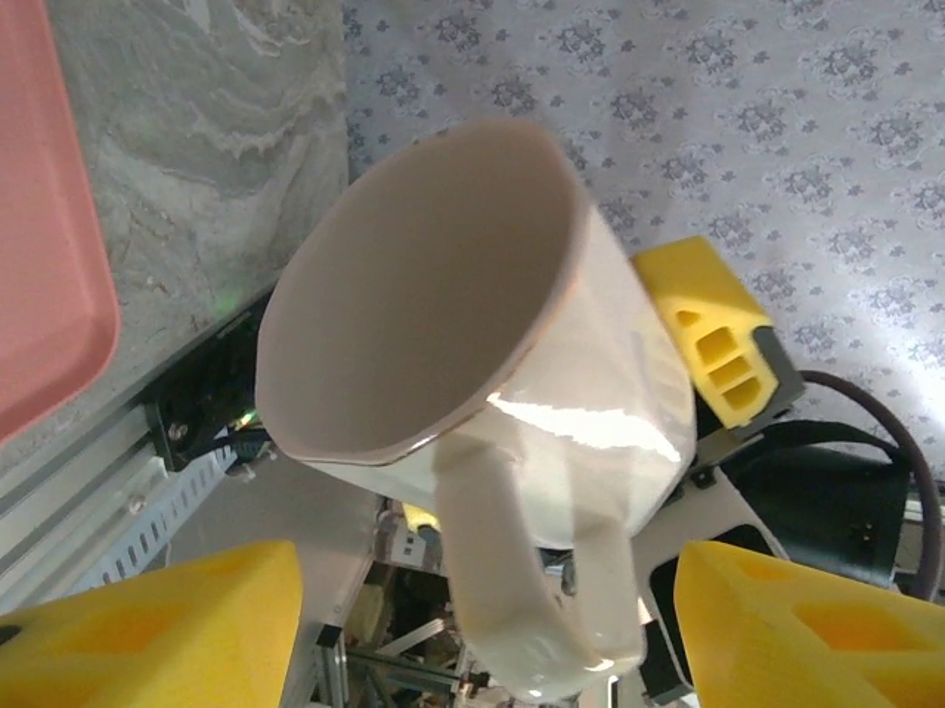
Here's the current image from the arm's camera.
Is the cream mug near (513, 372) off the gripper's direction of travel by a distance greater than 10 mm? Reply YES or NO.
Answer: YES
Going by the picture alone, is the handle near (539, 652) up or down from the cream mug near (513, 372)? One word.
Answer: Down
